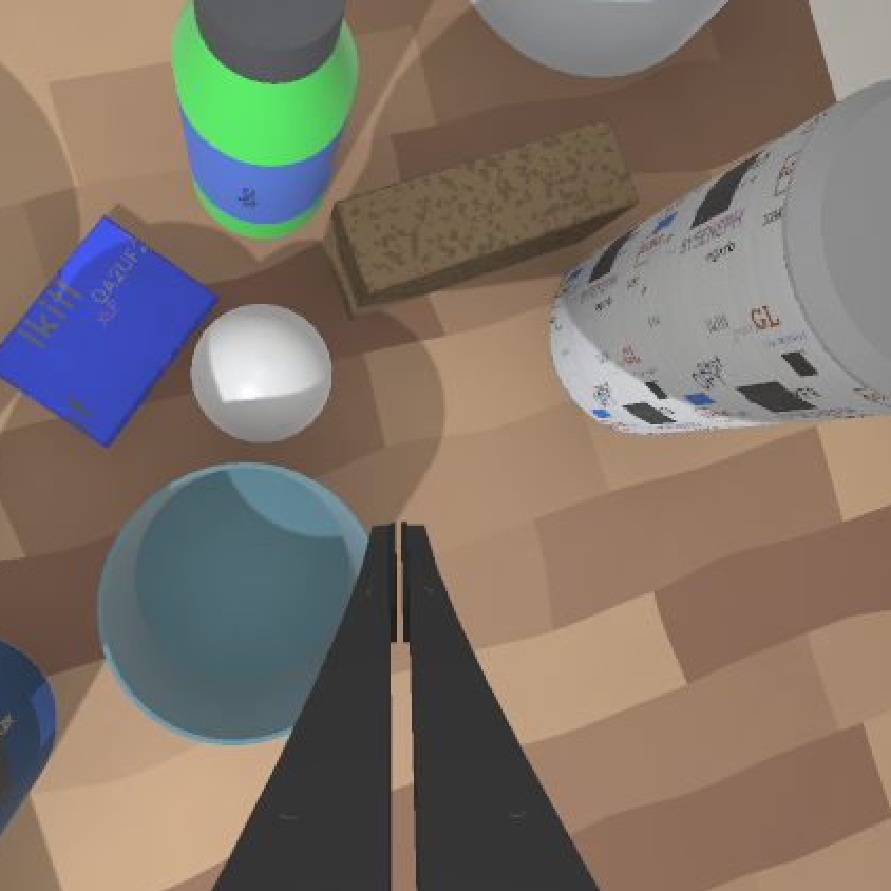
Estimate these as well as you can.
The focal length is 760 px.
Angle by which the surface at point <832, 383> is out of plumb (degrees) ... 0
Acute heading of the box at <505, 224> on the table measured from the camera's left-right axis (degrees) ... 21
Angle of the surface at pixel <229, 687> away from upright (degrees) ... 2
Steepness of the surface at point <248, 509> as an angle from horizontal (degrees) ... 0
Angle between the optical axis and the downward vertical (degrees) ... 15
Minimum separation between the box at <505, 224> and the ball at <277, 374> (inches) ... 0.6
